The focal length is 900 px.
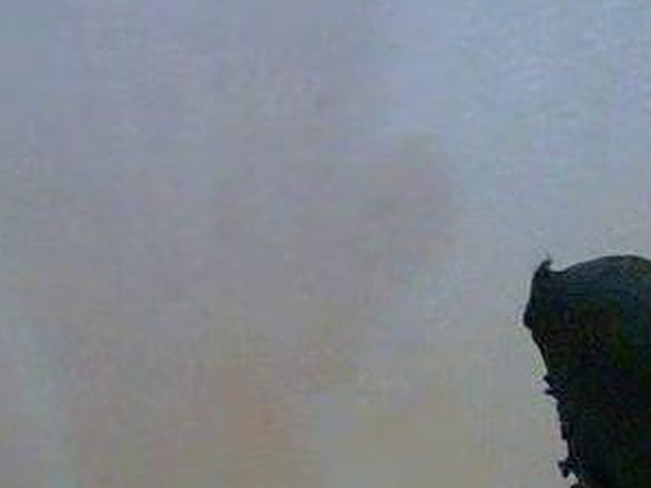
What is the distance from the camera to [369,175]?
25.7cm

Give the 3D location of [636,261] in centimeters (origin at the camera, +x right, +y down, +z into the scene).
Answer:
(3.2, 0.2, 10.2)

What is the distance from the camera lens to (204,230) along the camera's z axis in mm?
282

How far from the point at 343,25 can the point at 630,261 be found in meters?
0.13

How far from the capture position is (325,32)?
223mm

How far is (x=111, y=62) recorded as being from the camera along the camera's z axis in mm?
236

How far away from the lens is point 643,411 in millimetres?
87

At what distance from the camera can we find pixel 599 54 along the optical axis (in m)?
0.22

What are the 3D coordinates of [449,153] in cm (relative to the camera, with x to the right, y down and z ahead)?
(3.1, -2.4, 24.7)

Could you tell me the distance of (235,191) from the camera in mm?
268

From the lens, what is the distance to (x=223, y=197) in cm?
27.0

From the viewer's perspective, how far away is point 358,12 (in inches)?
8.57

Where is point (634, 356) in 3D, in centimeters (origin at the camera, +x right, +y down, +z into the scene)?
(2.8, 1.0, 9.0)
